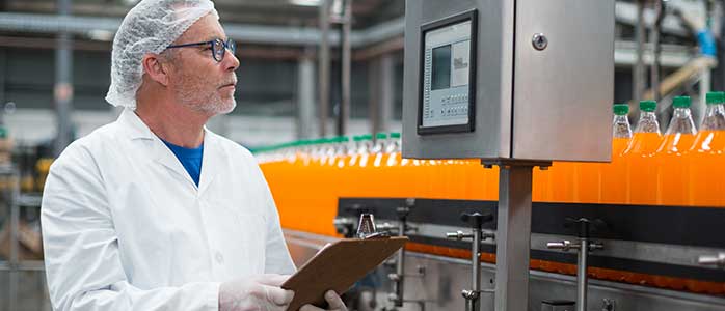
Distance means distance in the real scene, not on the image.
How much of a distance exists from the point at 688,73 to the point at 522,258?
627 centimetres

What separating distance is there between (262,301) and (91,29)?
788 cm

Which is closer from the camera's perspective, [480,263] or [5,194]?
[480,263]

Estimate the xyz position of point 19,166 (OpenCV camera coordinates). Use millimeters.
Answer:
(-3735, 119, 9555)

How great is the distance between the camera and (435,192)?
2.35 m

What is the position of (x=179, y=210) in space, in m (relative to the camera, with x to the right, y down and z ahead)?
(-0.40, 0.12, 1.94)

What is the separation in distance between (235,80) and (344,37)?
8.46 ft

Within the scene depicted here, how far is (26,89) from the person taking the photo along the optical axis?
1266 cm

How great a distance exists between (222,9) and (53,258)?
27.9 feet

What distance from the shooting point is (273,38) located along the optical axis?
8.98 m

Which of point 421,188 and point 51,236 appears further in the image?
point 421,188

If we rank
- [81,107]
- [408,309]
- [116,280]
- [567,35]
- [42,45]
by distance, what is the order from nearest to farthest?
[567,35], [116,280], [408,309], [42,45], [81,107]

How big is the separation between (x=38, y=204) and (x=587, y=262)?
8570 mm

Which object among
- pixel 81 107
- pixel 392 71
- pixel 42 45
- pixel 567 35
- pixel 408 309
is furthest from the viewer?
pixel 81 107

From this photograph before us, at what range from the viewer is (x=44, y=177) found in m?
10.1

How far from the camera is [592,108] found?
149 cm

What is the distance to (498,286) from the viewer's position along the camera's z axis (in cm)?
156

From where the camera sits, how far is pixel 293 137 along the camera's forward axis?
14047 millimetres

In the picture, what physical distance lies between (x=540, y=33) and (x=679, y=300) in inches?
19.0

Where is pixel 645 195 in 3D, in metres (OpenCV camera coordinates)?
(0.51, 0.07, 1.57)

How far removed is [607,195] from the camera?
166 cm

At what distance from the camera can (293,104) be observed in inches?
557

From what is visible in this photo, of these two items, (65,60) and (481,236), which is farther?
(65,60)
